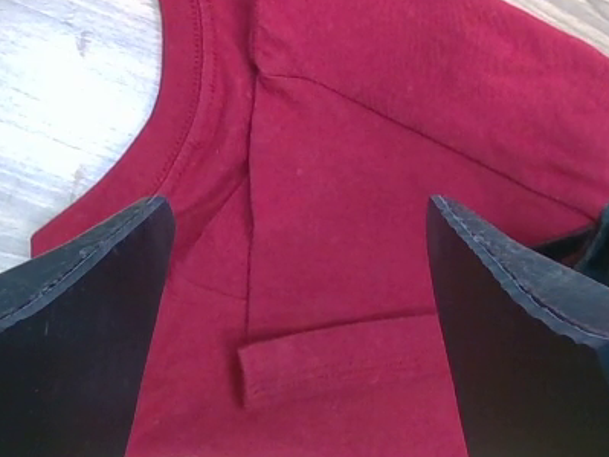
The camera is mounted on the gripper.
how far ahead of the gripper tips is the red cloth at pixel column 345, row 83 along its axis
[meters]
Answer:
Approximately 0.120 meters
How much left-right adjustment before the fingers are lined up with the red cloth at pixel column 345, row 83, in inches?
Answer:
Right 0.7 inches
